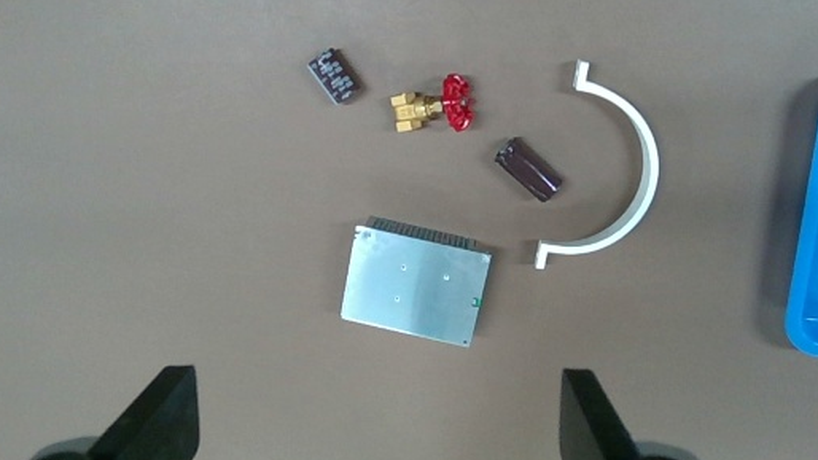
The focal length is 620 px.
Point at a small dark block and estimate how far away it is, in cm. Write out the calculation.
Location: (516, 155)
Endpoints: (504, 146), (554, 193)
Apparent size = sqrt((554 - 504)^2 + (193 - 146)^2) = 69 px
Actual size ≈ 6.4 cm
Distance = focal length * actual size / apparent size = 620 * 6.4 / 69 = 57.5 cm
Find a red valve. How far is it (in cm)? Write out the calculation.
Location: (455, 99)
Endpoints: (454, 73), (460, 130)
Apparent size = sqrt((460 - 454)^2 + (130 - 73)^2) = 57 px
Actual size ≈ 5.1 cm
Distance = focal length * actual size / apparent size = 620 * 5.1 / 57 = 55.5 cm
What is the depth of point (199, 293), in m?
0.655
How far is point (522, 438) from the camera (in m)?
0.651
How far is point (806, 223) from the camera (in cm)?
54.5
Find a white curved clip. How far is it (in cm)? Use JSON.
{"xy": [619, 230], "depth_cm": 57.2}
